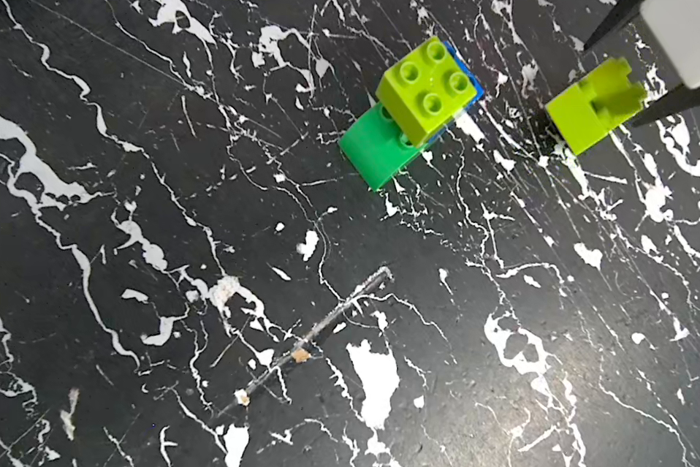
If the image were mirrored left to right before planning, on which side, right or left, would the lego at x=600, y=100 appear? left
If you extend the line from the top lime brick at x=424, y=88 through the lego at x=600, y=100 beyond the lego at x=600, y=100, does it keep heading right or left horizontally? right
